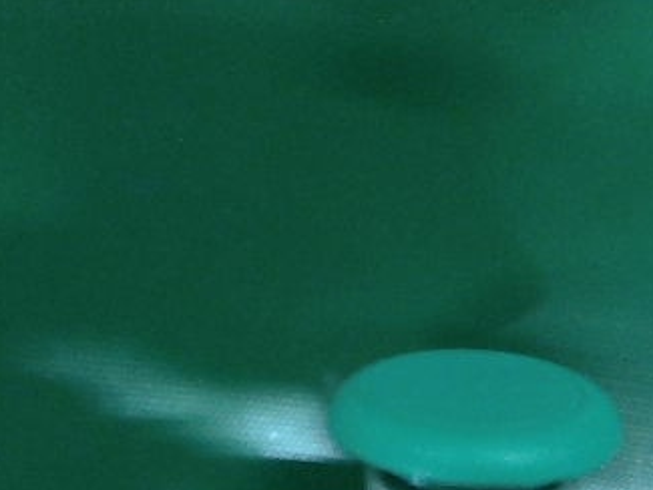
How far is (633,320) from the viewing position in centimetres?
14.2

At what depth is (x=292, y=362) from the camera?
13.8cm

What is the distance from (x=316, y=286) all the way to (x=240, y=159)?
2.1cm

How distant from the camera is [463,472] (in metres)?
0.120

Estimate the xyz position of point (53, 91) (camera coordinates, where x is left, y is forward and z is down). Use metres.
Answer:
(0.036, 0.129, -0.020)

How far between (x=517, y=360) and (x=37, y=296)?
0.069 meters

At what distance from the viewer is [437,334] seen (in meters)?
0.140

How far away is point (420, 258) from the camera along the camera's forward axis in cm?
13.8

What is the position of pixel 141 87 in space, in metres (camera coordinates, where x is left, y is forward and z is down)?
(0.025, 0.130, -0.021)

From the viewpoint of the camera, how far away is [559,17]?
13.4 centimetres

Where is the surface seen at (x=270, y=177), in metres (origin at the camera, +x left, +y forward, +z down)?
(0.008, 0.134, -0.009)

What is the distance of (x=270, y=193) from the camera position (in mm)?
134

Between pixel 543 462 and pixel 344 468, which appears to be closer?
pixel 543 462

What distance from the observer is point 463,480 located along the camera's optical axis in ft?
0.394

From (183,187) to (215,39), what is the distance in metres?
0.020

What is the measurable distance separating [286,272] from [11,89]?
0.144 ft

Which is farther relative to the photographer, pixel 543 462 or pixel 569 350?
pixel 569 350

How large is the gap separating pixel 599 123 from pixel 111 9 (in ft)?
0.229

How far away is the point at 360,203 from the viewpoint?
5.33 inches
